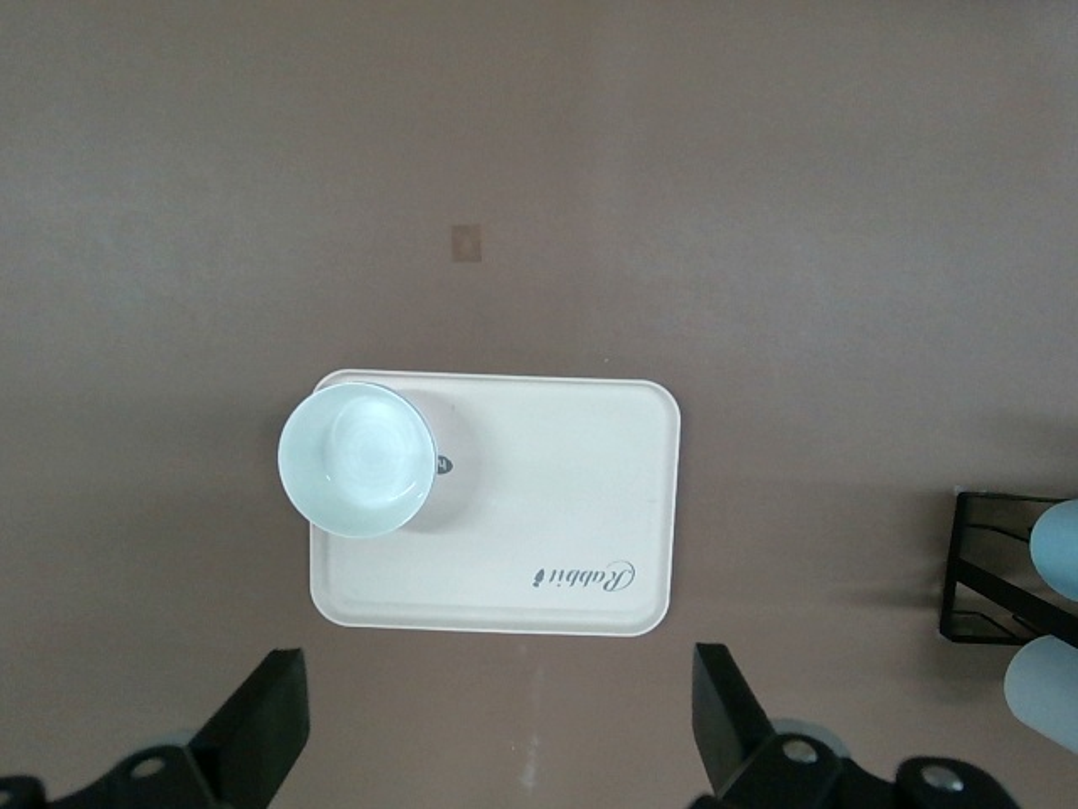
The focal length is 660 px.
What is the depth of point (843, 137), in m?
0.527
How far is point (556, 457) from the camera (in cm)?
55.4
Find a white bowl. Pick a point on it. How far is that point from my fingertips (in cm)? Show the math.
Where the fingertips would meet: at (503, 658), depth ≈ 16.4 cm
White bowl: at (356, 457), depth ≈ 53.8 cm
Forward = object depth - fingertip depth = 53.8 - 16.4 = 37.4 cm
Right of the fingertips ≈ -14.5 cm
Down from the fingertips ≈ -2.5 cm
Straight-line distance = √(forward² + right² + down²) = √(37.4² + (-14.5)² + (-2.5)²) = 40.2 cm
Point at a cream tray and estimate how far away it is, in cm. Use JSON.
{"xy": [573, 508], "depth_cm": 55.8}
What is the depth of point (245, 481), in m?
0.557
